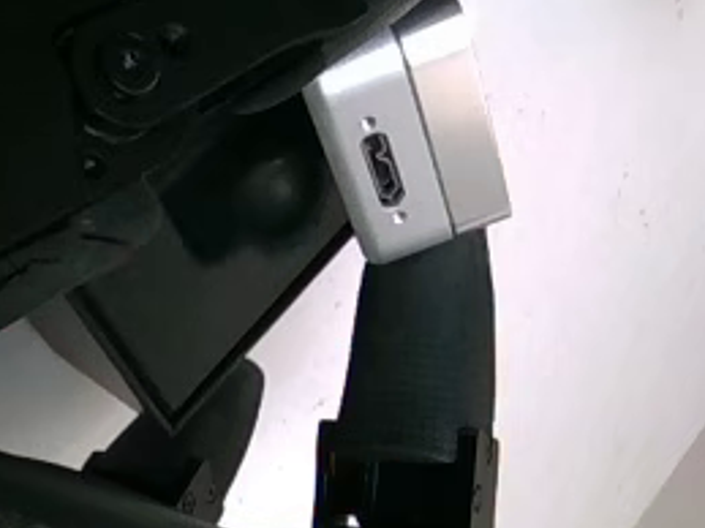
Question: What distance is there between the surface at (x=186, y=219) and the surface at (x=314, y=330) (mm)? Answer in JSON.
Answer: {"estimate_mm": 133}

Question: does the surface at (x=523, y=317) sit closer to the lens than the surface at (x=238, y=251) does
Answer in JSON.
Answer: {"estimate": false}

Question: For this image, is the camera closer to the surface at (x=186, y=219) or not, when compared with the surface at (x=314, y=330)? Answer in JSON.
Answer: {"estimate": true}

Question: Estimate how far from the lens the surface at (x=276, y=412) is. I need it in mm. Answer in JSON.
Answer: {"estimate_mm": 300}

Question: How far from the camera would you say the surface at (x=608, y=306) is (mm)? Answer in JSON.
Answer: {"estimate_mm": 479}

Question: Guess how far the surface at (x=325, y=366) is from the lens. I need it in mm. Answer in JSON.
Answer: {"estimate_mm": 311}

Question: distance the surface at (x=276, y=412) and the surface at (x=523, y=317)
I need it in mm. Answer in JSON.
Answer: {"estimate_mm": 142}

